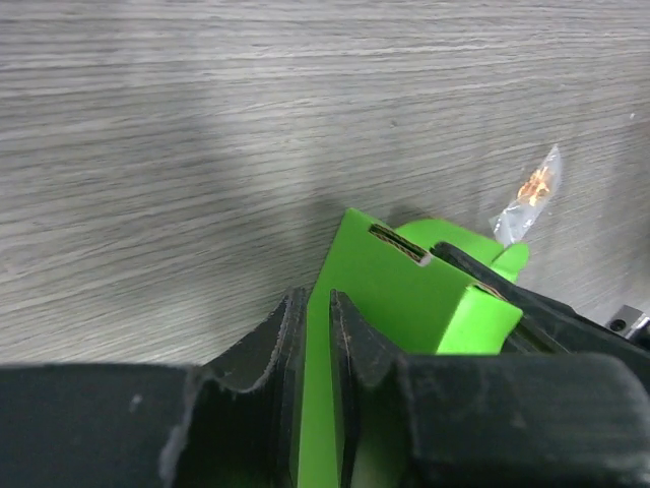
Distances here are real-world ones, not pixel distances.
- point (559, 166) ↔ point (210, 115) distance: 21.1 centimetres
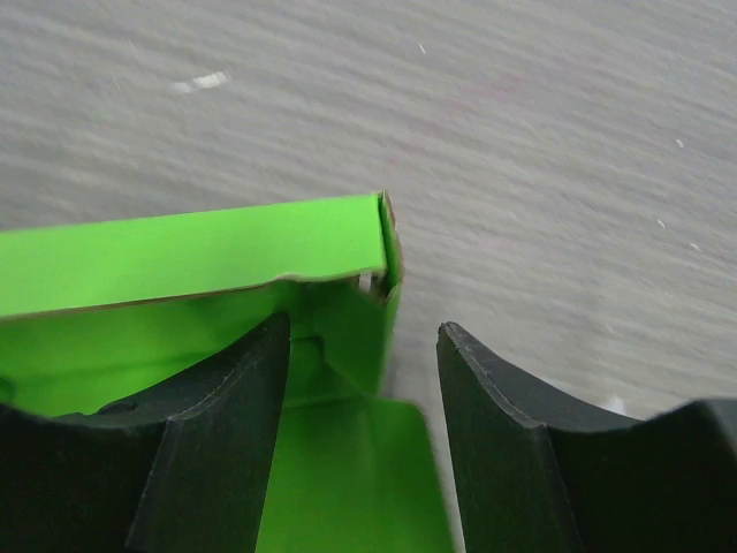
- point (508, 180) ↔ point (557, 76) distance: 7.9 centimetres
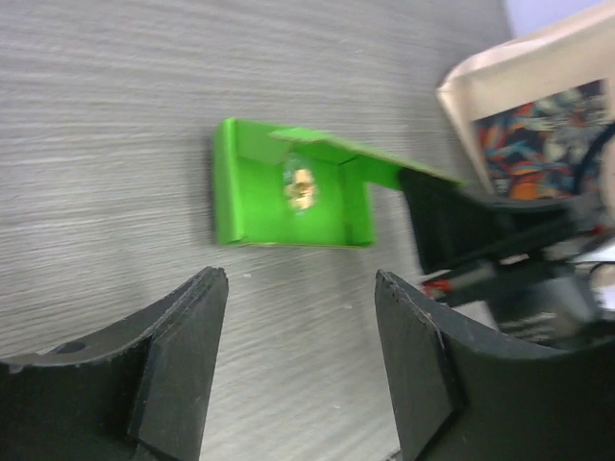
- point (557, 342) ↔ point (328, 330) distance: 15.4 centimetres
